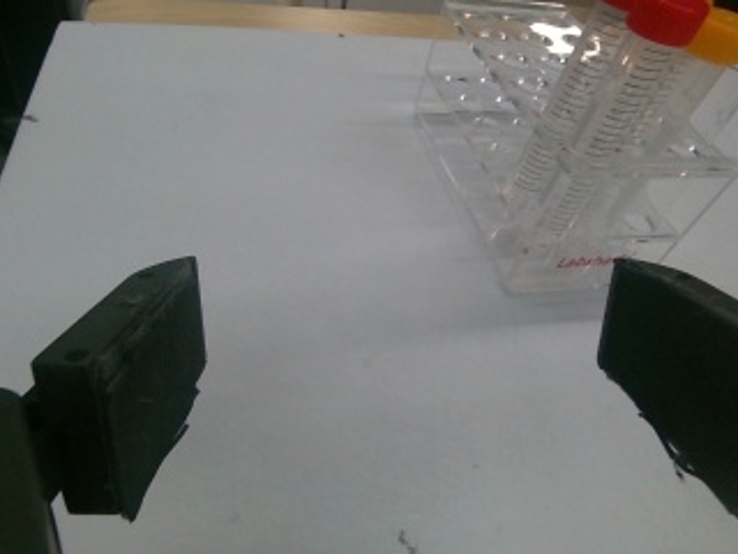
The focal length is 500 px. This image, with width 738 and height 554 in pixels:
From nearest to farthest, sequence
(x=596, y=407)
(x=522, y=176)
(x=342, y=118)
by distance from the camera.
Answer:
(x=596, y=407)
(x=522, y=176)
(x=342, y=118)

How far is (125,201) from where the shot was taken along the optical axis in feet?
0.773

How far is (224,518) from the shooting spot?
0.153 metres

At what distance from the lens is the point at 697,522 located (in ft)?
0.587

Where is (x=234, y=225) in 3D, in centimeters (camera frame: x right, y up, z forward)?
(-6.5, 2.5, 23.7)

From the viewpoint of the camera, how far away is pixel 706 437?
7.8 centimetres

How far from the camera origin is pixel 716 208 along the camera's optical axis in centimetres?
31.7

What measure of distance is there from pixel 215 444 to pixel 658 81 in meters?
0.196

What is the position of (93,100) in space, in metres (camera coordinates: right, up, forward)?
(-0.162, 0.104, 0.287)

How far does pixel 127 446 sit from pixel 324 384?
125mm

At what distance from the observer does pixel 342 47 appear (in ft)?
1.254

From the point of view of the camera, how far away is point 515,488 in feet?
0.576

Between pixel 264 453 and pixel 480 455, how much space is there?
77 mm

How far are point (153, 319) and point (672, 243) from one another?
0.236 m

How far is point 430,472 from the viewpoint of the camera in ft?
0.570

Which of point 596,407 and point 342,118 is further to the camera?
point 342,118

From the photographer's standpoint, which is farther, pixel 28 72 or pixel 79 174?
pixel 28 72
